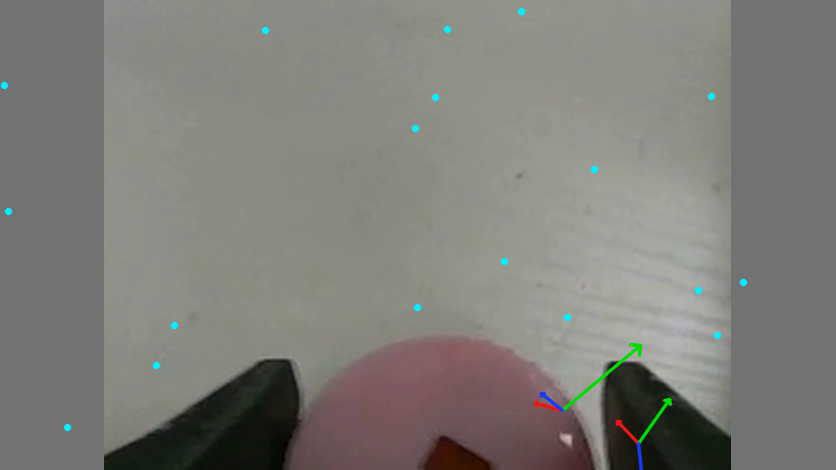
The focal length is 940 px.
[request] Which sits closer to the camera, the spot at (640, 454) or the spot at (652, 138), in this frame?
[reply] The spot at (640, 454).
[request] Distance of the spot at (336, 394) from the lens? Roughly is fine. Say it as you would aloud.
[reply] Fourteen centimetres.
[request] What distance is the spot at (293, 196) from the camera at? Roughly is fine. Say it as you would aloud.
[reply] Twenty-six centimetres.
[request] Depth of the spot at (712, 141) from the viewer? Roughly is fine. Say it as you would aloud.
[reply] Twenty-six centimetres.
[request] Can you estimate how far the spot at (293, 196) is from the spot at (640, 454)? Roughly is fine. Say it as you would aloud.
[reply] Sixteen centimetres.
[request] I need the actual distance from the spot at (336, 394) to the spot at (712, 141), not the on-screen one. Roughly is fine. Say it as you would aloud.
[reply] Sixteen centimetres.
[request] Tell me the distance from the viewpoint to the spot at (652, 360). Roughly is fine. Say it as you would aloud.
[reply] Twenty-four centimetres.
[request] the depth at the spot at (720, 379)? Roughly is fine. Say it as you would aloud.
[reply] Twenty-four centimetres.
